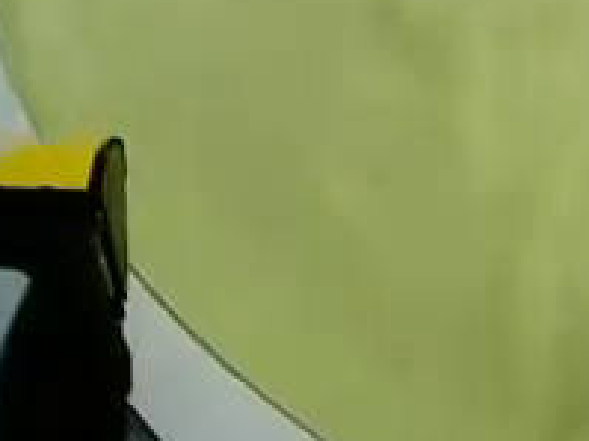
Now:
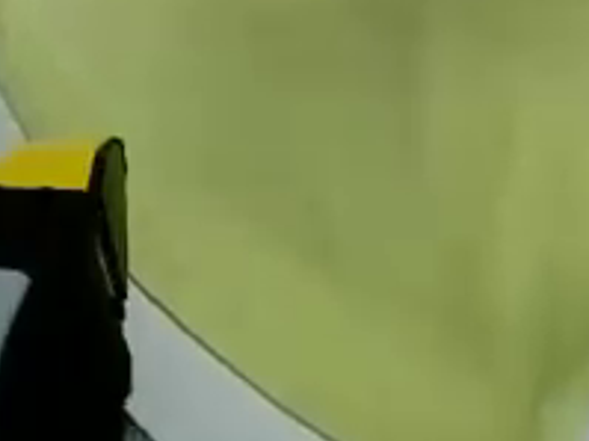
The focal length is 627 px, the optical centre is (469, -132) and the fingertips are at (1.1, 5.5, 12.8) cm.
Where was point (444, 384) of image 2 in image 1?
[467, 411]
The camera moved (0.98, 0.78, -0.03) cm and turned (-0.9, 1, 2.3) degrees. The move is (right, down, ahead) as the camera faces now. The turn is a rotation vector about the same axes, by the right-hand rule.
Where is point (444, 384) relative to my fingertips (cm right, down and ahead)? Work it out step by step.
Match in image 1: (467, 411)
Lens distortion: too large to triangulate
Estimated depth: about 12.5 cm
Right of the camera: about -0.7 cm
Down from the camera: about 13.7 cm
Offset = (right, down, depth) - fingertips = (-0.7, 13.7, 12.5) - (1.1, 5.5, 12.8) = (-1.8, 8.2, -0.3) cm
Between the fingers? no
